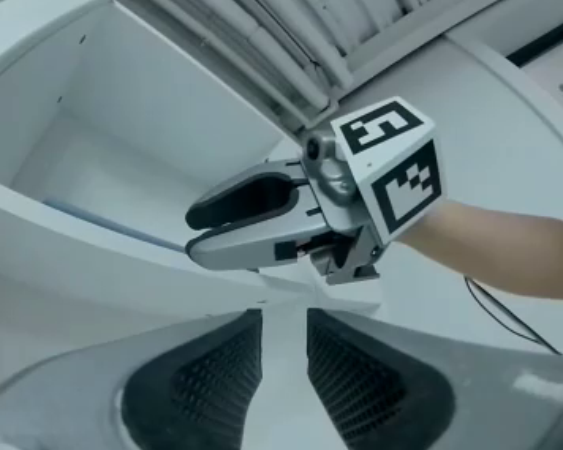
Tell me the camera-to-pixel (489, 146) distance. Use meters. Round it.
0.69 m
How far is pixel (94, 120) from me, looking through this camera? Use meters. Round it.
0.37 m
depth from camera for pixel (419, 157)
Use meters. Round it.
0.13 m
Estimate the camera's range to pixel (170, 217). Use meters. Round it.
0.47 m
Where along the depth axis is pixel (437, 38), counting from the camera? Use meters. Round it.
0.92 m
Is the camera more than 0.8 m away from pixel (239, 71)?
yes
